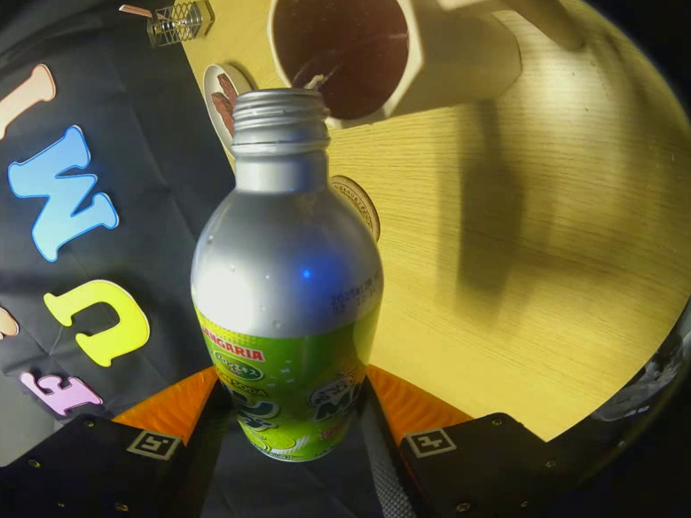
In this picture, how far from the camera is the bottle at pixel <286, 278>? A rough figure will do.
Its depth is about 7cm.
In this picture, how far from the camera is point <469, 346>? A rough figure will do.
Its depth is about 29cm.
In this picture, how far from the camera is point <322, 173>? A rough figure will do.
Its depth is about 8cm.
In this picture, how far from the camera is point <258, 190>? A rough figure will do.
Its depth is about 8cm.
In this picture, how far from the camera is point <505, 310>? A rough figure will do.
Its depth is about 23cm.
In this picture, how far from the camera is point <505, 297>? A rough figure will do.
Its depth is about 22cm.
